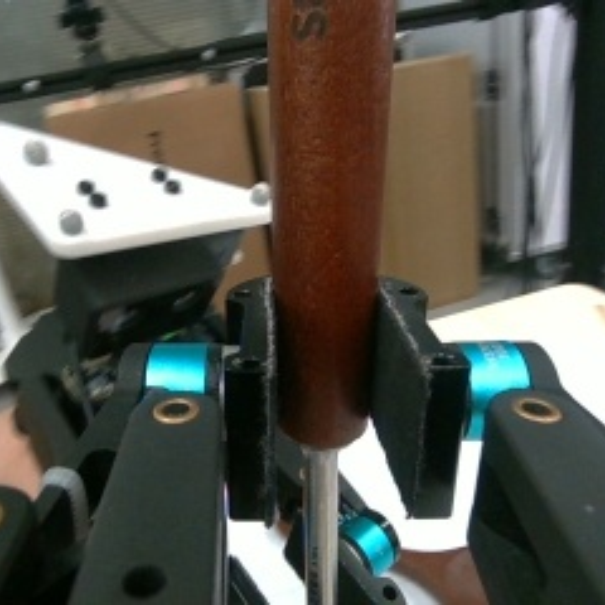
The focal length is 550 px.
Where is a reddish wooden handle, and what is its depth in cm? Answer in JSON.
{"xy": [328, 34], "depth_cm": 7.8}
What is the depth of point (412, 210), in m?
1.999
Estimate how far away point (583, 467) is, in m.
0.060
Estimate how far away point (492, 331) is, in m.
0.627
